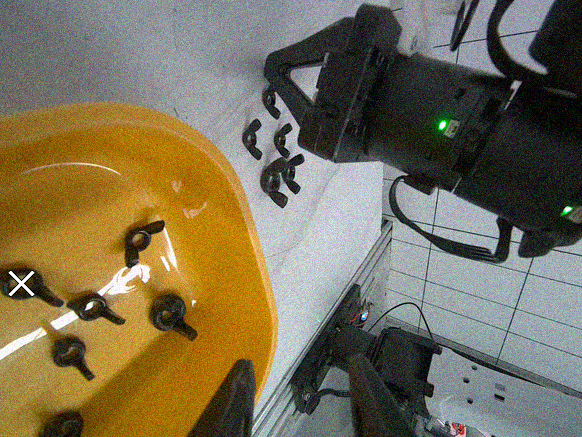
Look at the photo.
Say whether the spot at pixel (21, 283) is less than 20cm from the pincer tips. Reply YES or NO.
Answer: YES
